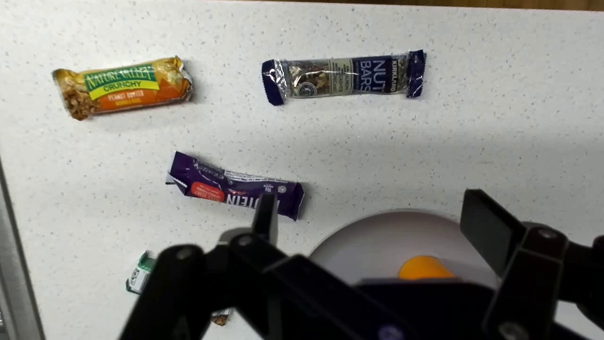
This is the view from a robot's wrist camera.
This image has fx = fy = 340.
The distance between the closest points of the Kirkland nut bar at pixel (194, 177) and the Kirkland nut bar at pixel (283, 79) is 3.0 inches.
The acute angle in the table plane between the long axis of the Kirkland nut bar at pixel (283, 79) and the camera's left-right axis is 4 degrees.
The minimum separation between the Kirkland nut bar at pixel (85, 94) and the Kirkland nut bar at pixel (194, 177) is 2.0 inches.
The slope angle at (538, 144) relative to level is 0 degrees.
